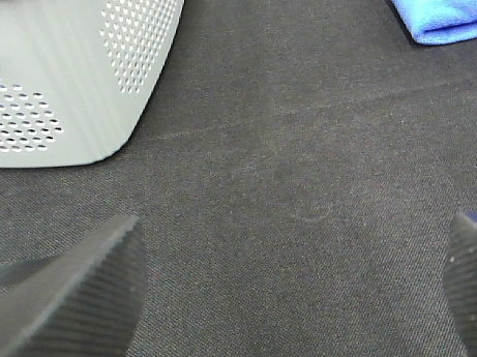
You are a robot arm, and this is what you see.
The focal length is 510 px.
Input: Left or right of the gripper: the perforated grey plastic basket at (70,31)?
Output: In this image, the perforated grey plastic basket at (70,31) sits on the gripper's left.
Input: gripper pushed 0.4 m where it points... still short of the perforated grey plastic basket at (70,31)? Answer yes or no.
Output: No.
